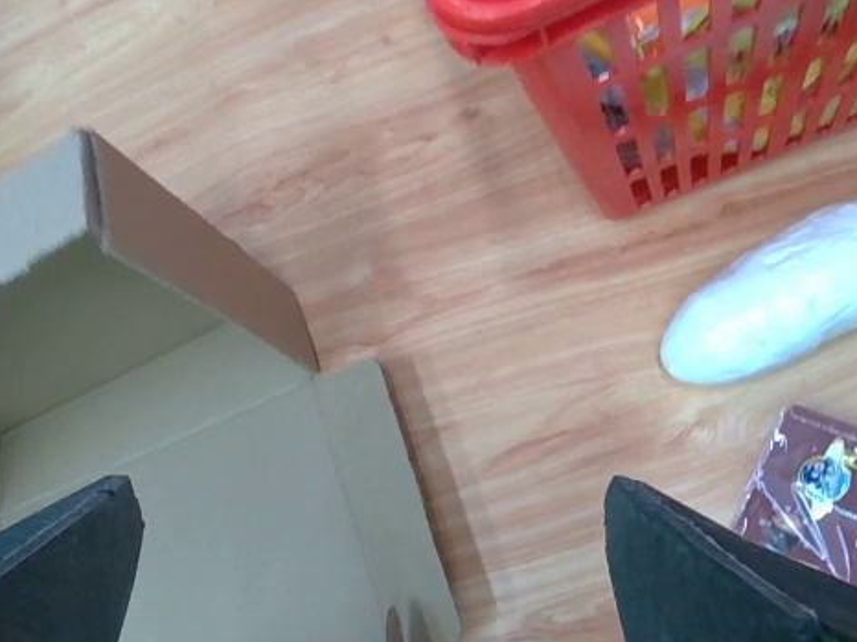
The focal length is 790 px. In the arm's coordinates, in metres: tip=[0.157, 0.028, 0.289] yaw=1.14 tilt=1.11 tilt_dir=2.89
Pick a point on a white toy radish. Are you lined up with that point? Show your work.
White toy radish: at (846, 263)
Where the gripper would land, going straight down: (560, 543)
Offset right in the picture ≈ 0.136 m
Offset up in the picture ≈ 0.115 m
Picture right, in the arm's axes = (cos(yaw), sin(yaw)) = (cos(1.14), sin(1.14)) = (0.418, 0.909)
Picture up, in the arm's axes = (-sin(yaw), cos(yaw)) = (-0.909, 0.418)
Move = offset right × picture right + offset up × picture up = 0.136 × (0.418, 0.909) + 0.115 × (-0.909, 0.418) = (-0.048, 0.172) m
Goal = tip + move = (0.157, 0.028) + (-0.048, 0.172) = (0.109, 0.200) m
Length of the move = √((-0.048)² + 0.172²) = 0.179 m
Lined up (within 0.02 m)? 0.179 ≥ 0.02, so no
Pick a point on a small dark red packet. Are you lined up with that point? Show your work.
Small dark red packet: at (841, 482)
Where the gripper would land, going straight down: (560, 543)
Offset right in the picture ≈ 0.131 m
Offset up in the picture ≈ 0.025 m
Picture right, in the arm's axes = (cos(yaw), sin(yaw)) = (cos(1.14), sin(1.14)) = (0.418, 0.909)
Picture up, in the arm's axes = (-sin(yaw), cos(yaw)) = (-0.909, 0.418)
Move = offset right × picture right + offset up × picture up = 0.131 × (0.418, 0.909) + 0.025 × (-0.909, 0.418) = (0.032, 0.130) m
Goal = tip + move = (0.157, 0.028) + (0.032, 0.130) = (0.189, 0.158) m
Length of the move = √(0.032² + 0.130²) = 0.134 m
Lined up (within 0.02 m)? 0.134 ≥ 0.02, so no
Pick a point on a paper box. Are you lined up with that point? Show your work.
Paper box: at (61, 344)
Where the gripper would land, going straight down: (560, 543)
Offset right in the picture ≈ -0.260 m
Offset up in the picture ≈ 0.114 m
Picture right, in the arm's axes = (cos(yaw), sin(yaw)) = (cos(1.14), sin(1.14)) = (0.418, 0.909)
Picture up, in the arm's axes = (-sin(yaw), cos(yaw)) = (-0.909, 0.418)
Move = offset right × picture right + offset up × picture up = -0.260 × (0.418, 0.909) + 0.114 × (-0.909, 0.418) = (-0.212, -0.189) m
Goal = tip + move = (0.157, 0.028) + (-0.212, -0.189) = (-0.055, -0.161) m
Length of the move = √((-0.212)² + (-0.189)²) = 0.284 m
Lined up (within 0.02 m)? 0.284 ≥ 0.02, so no
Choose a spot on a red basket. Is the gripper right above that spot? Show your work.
Red basket: at (679, 96)
Where the gripper would land, going straight down: (560, 543)
Offset right in the picture ≈ 0.072 m
Offset up in the picture ≈ 0.161 m
Picture right, in the arm's axes = (cos(yaw), sin(yaw)) = (cos(1.14), sin(1.14)) = (0.418, 0.909)
Picture up, in the arm's axes = (-sin(yaw), cos(yaw)) = (-0.909, 0.418)
Move = offset right × picture right + offset up × picture up = 0.072 × (0.418, 0.909) + 0.161 × (-0.909, 0.418) = (-0.116, 0.133) m
Goal = tip + move = (0.157, 0.028) + (-0.116, 0.133) = (0.041, 0.161) m
Length of the move = √((-0.116)² + 0.133²) = 0.176 m
Lined up (within 0.02 m)? 0.176 ≥ 0.02, so no
